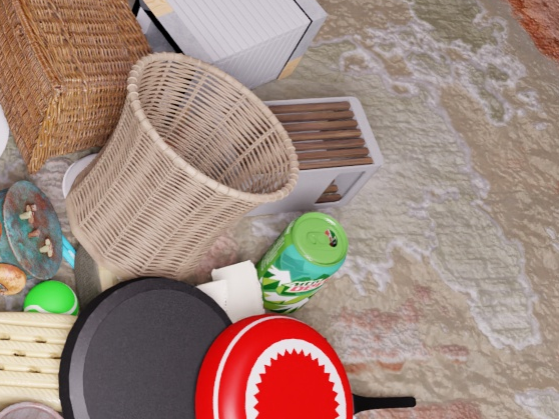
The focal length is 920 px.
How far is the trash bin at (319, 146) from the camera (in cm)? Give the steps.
Endpoints: (356, 97), (250, 215)
True span ≈ 21.9 cm
Apparent span = √((356 − 250)² + (215 − 97)²) = 159 px
Depth = focal length × true span ÷ apparent span = 920 × 21.9 ÷ 159 = 126.7 cm
